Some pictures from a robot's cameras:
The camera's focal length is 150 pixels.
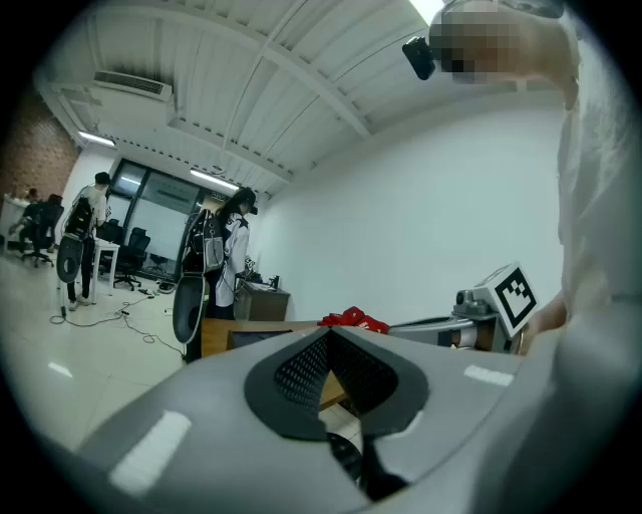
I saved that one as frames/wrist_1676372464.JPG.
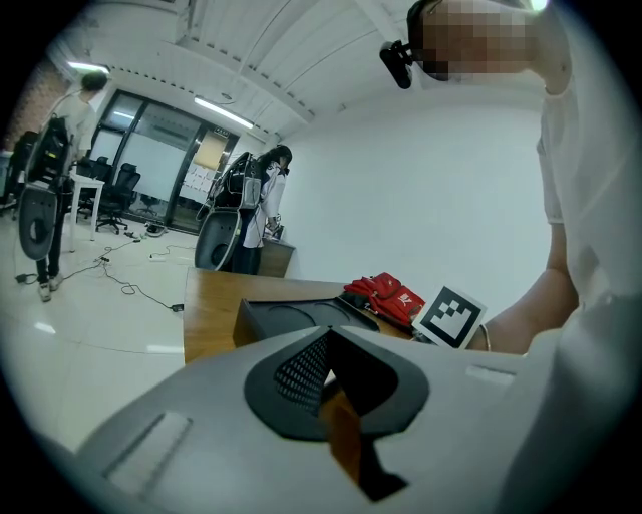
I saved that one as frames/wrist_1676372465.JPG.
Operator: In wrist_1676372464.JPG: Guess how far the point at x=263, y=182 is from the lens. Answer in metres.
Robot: Looks like 3.19 meters.
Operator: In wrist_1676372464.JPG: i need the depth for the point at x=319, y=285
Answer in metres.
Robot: About 1.54 meters.
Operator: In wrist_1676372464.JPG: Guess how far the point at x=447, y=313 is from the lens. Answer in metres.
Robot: 0.72 meters, roughly.
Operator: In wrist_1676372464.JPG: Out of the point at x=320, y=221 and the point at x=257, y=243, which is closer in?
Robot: The point at x=320, y=221 is closer to the camera.
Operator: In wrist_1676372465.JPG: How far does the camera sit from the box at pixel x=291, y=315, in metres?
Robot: 0.24 meters or so.
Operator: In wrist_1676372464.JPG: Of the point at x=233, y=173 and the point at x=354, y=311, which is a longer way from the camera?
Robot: Farther: the point at x=233, y=173
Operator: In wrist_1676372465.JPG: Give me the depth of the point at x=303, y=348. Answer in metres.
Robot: Close to 0.08 meters.
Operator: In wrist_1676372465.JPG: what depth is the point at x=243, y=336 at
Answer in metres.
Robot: That's 0.19 meters.
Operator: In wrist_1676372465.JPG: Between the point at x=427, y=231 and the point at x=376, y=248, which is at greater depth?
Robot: That would be the point at x=376, y=248.
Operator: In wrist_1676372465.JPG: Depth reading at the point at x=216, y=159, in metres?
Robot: Looks like 2.60 meters.
